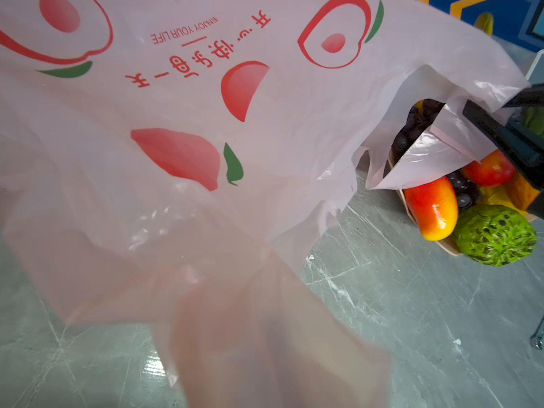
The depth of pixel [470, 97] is 19 centimetres.
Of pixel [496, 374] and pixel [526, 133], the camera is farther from pixel [496, 374].
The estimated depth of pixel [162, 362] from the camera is 25 centimetres.
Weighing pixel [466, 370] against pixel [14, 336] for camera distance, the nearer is pixel [14, 336].
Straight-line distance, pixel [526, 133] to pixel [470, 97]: 5 centimetres.
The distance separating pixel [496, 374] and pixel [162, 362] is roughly 47 centimetres.
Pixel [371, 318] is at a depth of 31 centimetres.
